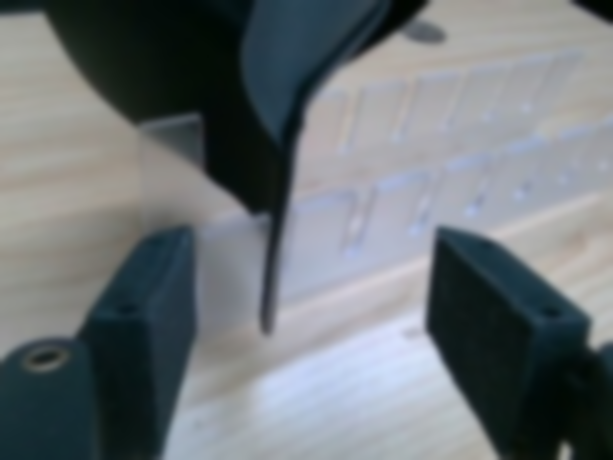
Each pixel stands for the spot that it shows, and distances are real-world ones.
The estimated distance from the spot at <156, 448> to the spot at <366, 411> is 15.0 centimetres.
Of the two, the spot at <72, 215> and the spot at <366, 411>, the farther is the spot at <72, 215>.
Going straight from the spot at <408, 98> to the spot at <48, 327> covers 22.1 centimetres.
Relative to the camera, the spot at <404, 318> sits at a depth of 25.1 centimetres.
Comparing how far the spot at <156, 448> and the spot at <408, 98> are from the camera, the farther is the spot at <408, 98>.
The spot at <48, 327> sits 20.8 centimetres from the camera.
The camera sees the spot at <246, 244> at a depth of 19.1 centimetres.
